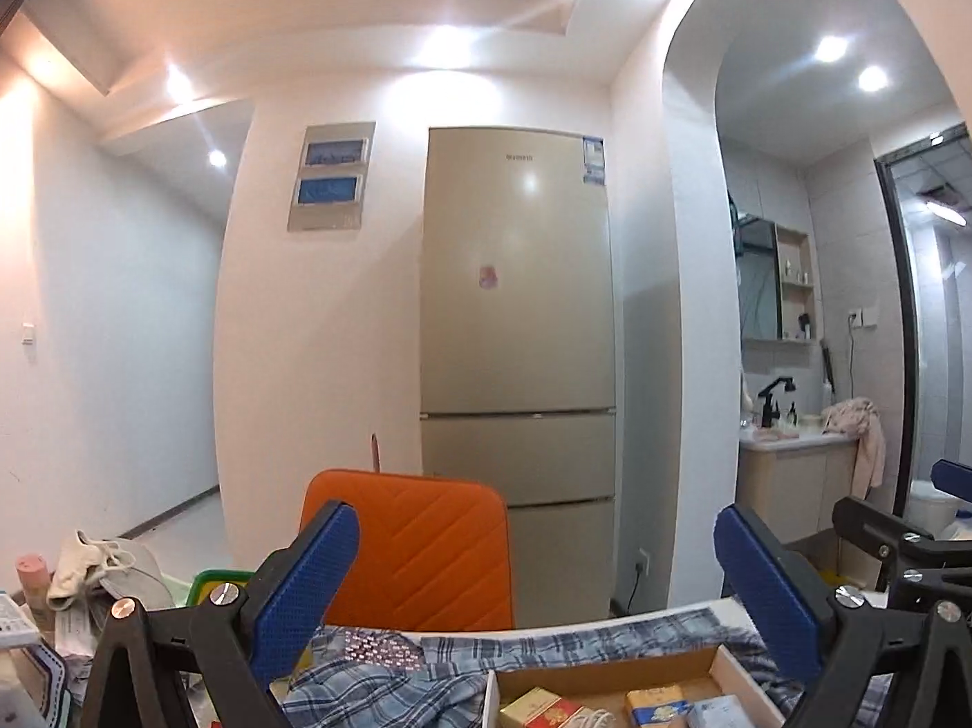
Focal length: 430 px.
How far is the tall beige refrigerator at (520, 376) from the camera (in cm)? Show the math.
Real span ~ 50.7 cm
Edge pixels: (421, 378), (614, 376)
Span in pixels = sqrt((614 - 421)**2 + (378 - 376)**2) = 193 px
Depth = focal length * real span / span in pixels = 430 * 50.7 / 193 = 113.0 cm
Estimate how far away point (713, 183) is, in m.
1.29
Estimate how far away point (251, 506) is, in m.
1.39
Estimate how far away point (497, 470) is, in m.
1.07
